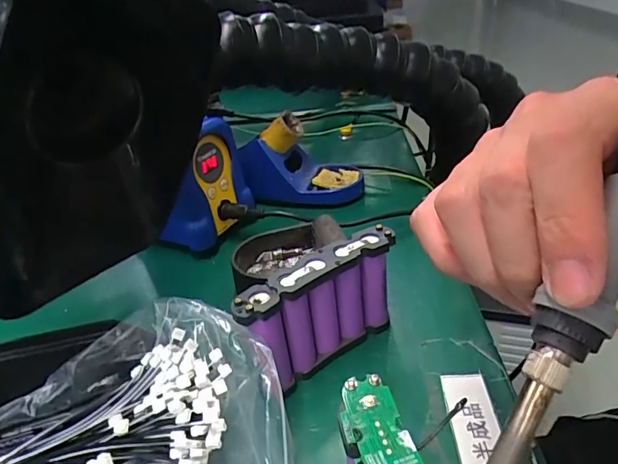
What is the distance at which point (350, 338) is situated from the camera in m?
0.328

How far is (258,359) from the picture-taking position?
256 millimetres

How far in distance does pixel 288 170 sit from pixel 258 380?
31.3cm

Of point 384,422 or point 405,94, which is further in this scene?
point 405,94

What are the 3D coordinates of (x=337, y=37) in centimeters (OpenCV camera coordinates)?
(3.4, -23.0, 55.4)

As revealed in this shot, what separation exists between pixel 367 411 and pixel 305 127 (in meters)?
0.615

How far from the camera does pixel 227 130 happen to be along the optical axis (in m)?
0.455

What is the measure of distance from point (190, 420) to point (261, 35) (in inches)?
16.21

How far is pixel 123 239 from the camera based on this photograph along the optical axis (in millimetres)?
315

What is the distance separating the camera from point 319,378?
310mm

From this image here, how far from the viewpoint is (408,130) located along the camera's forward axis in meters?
0.732

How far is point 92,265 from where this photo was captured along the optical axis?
0.980 feet

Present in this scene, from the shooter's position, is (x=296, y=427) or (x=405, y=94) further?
(x=405, y=94)

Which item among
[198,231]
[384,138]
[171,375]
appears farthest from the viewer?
[384,138]

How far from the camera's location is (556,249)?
129mm

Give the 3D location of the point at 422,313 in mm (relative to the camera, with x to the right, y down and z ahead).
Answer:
(86, 62, 355)

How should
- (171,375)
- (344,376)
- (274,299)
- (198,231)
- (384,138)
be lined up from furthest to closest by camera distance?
(384,138) > (198,231) > (344,376) > (274,299) > (171,375)

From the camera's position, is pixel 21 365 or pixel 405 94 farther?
pixel 405 94

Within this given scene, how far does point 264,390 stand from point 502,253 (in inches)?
6.02

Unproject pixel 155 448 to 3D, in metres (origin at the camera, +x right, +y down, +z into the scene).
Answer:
(-0.068, 0.097, 0.209)

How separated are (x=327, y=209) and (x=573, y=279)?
0.399m

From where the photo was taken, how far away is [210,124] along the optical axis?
0.432m

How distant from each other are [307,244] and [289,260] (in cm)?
2.4
